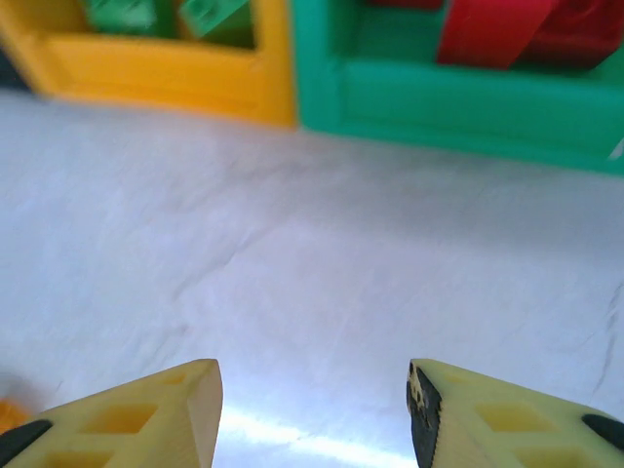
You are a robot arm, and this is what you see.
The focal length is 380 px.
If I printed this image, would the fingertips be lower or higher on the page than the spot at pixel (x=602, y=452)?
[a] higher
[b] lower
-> [a] higher
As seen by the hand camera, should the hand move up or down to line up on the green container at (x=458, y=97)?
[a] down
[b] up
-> [b] up
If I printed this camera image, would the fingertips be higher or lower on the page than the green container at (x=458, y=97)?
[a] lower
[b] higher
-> [a] lower
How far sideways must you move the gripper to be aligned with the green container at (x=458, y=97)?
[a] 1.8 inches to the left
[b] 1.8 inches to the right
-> [b] 1.8 inches to the right
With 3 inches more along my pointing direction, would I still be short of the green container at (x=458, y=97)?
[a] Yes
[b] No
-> [b] No
